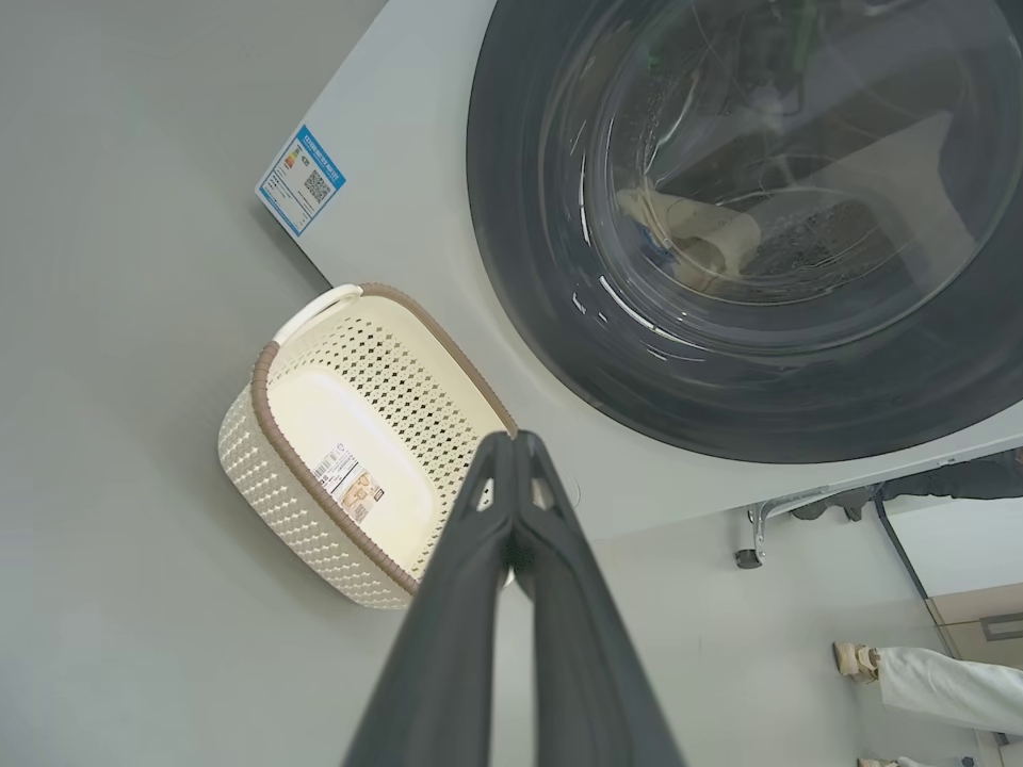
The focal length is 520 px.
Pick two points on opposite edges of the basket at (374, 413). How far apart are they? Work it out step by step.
True size ≈ 24.7 cm
Endpoints: (292, 547), (432, 320)
Size in the image = √((432 - 292)² + (547 - 320)²) = 267 px
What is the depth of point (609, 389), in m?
0.486
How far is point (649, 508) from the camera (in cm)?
59.3
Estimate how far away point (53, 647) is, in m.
0.347
